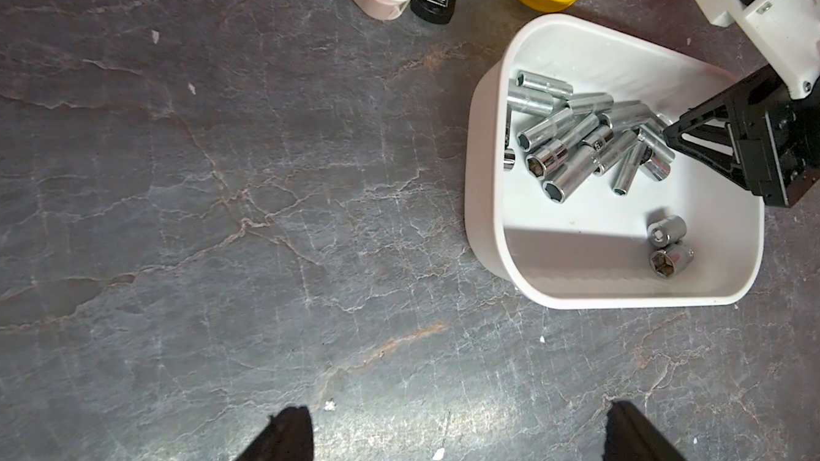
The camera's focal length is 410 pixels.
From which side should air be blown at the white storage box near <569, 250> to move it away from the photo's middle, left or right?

Left

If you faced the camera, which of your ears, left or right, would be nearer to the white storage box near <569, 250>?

Left

